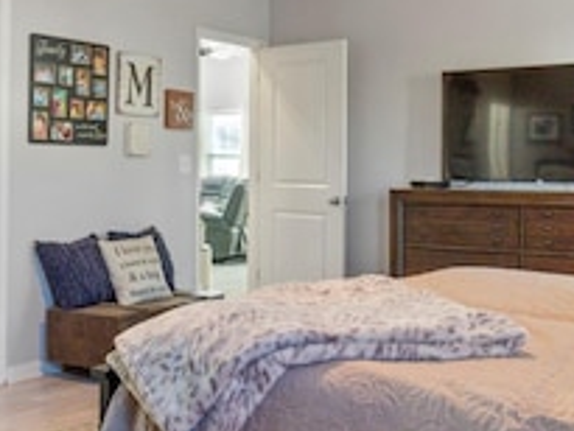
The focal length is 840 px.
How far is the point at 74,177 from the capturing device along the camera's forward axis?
4.58 metres

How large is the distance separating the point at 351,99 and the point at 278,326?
14.1 feet

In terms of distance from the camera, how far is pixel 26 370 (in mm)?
4314

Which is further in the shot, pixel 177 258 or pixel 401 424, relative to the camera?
pixel 177 258

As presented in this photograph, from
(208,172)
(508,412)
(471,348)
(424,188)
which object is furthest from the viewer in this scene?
(208,172)

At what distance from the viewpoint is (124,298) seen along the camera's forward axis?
177 inches

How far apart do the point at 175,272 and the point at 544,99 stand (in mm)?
2430

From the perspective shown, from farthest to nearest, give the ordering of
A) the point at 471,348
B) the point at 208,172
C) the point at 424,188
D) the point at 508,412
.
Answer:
1. the point at 208,172
2. the point at 424,188
3. the point at 471,348
4. the point at 508,412

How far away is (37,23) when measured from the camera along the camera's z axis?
432cm

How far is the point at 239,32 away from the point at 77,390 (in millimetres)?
2837

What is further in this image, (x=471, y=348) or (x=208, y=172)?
(x=208, y=172)

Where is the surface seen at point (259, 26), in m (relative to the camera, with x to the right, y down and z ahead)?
(-0.22, -1.36, 6.04)

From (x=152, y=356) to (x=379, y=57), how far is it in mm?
4348

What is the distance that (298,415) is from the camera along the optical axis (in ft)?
5.28

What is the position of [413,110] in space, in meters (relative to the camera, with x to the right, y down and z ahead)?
(0.80, -0.69, 5.64)

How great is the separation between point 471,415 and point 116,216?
144 inches

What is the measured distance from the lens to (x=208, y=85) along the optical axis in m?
10.8

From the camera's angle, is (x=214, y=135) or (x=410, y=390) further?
(x=214, y=135)

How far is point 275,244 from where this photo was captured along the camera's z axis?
596 centimetres

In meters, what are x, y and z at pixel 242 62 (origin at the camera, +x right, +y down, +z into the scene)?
(-0.61, -1.94, 10.63)

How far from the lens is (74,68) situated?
4.53m

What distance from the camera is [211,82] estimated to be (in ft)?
35.5

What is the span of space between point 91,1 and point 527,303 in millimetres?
3124
